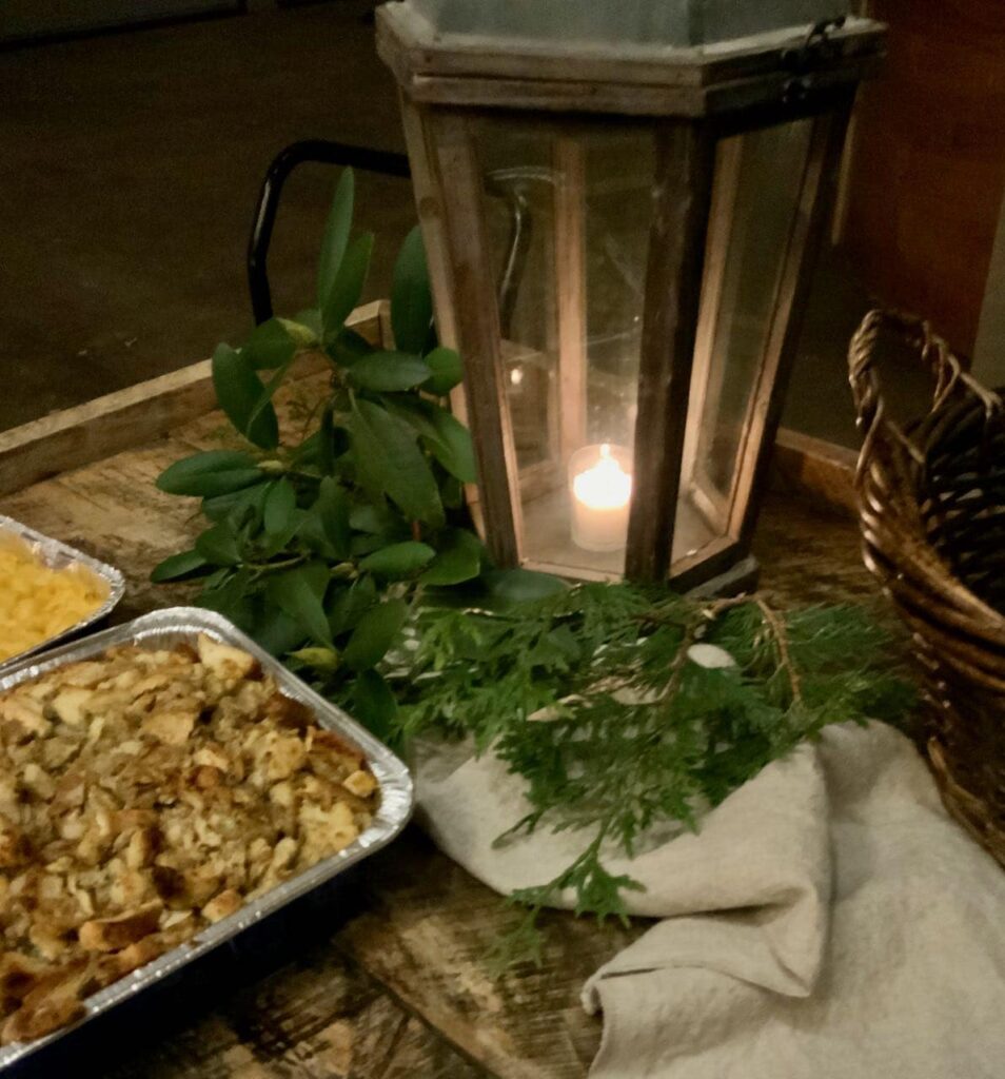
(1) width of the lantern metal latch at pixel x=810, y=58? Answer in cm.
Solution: Around 2.1 cm
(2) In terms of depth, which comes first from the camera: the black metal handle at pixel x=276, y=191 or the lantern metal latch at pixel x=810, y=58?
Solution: The lantern metal latch
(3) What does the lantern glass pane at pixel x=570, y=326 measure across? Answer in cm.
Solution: Around 9.2 cm
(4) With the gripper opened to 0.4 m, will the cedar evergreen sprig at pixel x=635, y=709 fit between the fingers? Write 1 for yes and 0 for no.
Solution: 1
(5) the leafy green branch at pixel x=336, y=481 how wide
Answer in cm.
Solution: Around 19.8 cm
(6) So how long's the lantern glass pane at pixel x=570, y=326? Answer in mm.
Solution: Around 297 mm
